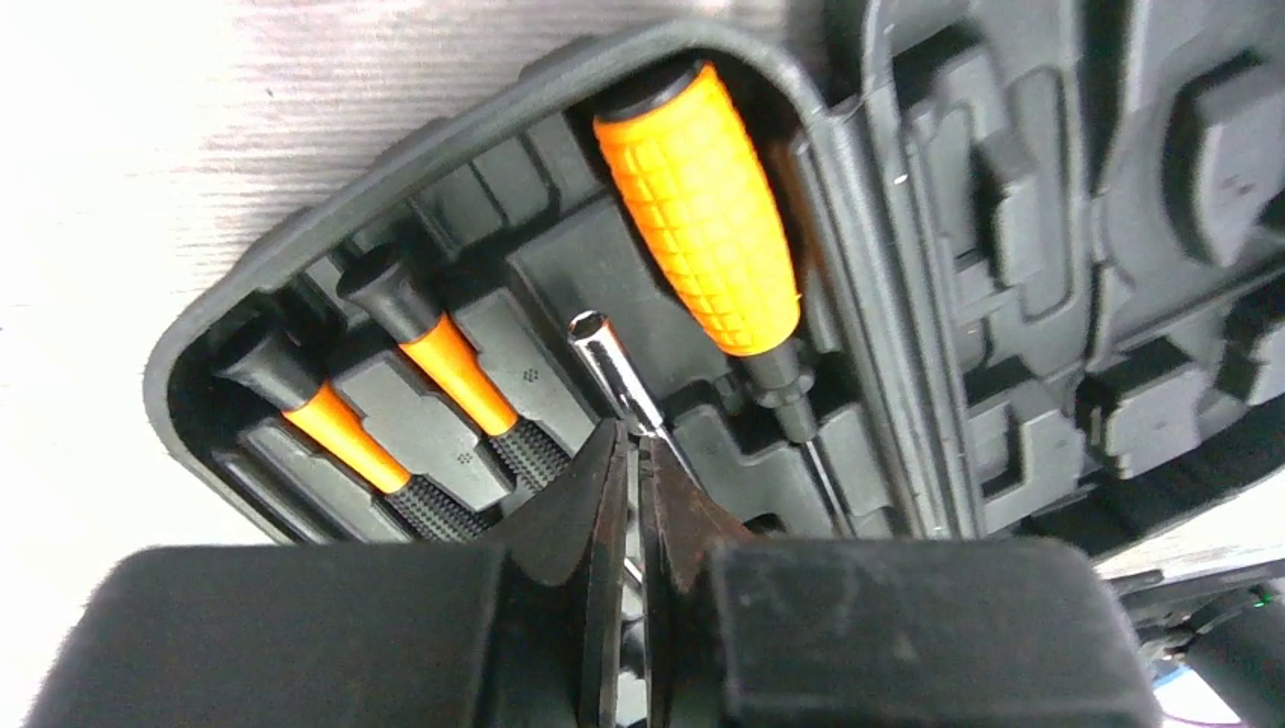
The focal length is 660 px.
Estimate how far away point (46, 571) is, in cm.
17.6
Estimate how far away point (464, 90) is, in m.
0.132
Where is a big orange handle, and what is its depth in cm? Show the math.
Position in the image: (696, 213)
Edge pixels: (648, 249), (770, 188)
Apparent size = sqrt((770 - 648)^2 + (249 - 188)^2) = 136 px
Actual size: about 2.7 cm
Depth = focal length * actual size / apparent size = 660 * 2.7 / 136 = 13.1 cm
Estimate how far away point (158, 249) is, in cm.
13.6
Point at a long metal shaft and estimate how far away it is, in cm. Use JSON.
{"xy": [608, 357], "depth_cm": 14.8}
